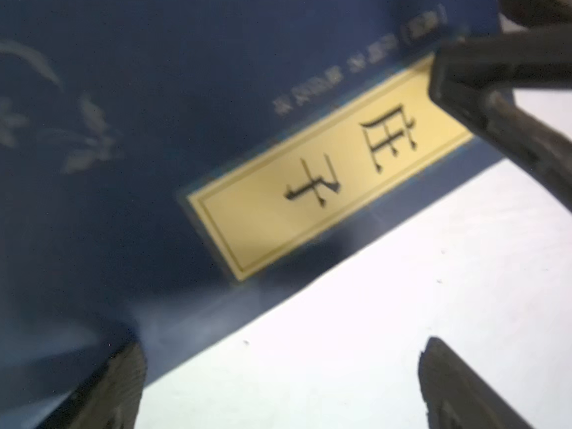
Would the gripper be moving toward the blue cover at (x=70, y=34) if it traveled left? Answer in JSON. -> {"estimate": true}
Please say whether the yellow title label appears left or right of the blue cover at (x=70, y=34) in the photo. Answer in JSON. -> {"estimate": "right"}
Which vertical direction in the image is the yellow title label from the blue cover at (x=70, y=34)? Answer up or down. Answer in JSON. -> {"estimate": "down"}
